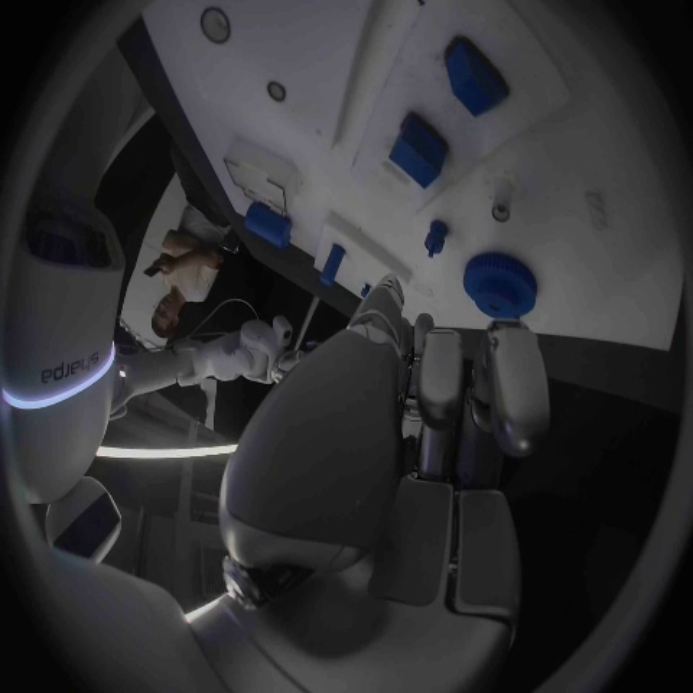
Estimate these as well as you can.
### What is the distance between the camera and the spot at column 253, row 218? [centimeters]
20.6 cm.

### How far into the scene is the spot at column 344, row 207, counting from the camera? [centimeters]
14.8 cm.

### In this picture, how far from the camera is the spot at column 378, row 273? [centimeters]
19.7 cm.

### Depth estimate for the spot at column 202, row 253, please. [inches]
37.9 in.

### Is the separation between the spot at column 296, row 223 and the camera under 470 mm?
Yes.

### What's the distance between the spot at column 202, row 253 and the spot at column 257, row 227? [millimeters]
1152 mm.

